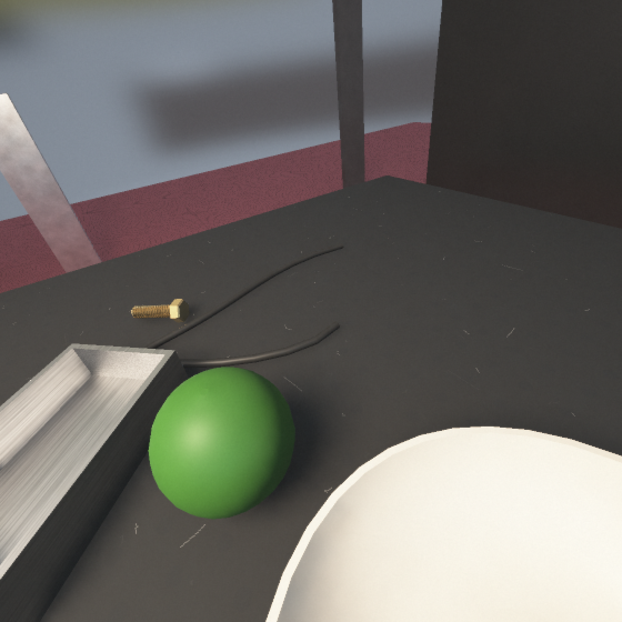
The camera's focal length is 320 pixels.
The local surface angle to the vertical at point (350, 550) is 41°.
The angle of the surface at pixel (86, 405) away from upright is 90°.
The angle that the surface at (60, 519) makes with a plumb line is 0°.
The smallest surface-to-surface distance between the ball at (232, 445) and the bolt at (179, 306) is 0.128 m.
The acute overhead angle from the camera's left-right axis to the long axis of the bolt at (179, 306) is 6°.
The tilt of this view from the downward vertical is 54°.
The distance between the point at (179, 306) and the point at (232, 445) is 0.192 m.
